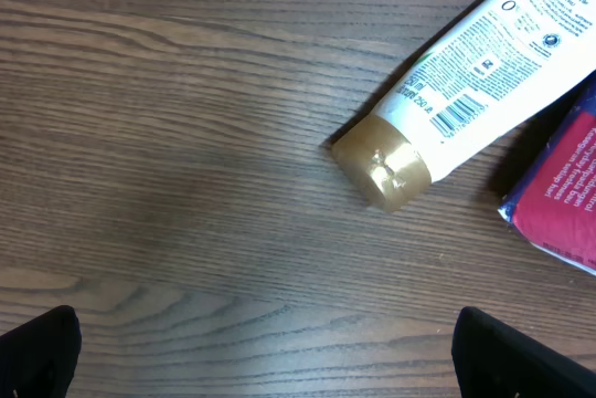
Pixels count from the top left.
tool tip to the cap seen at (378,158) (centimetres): 10.7
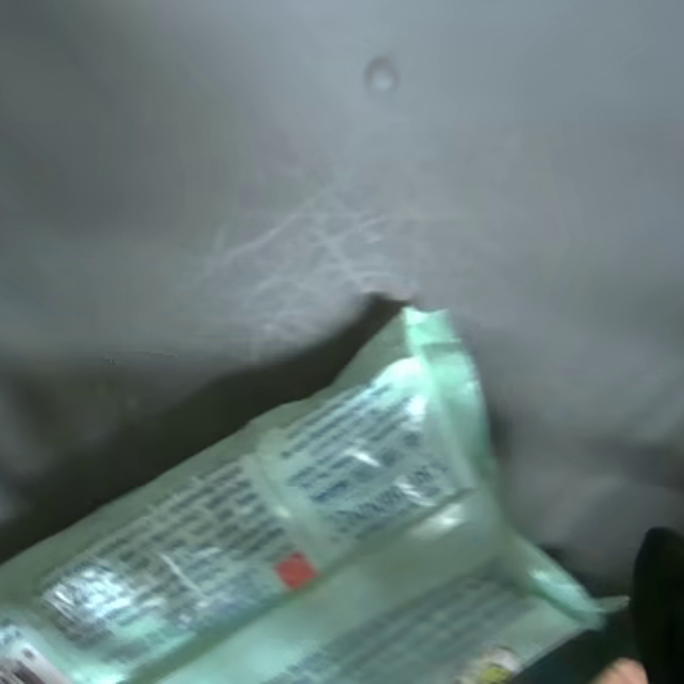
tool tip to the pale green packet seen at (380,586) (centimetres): 2.8
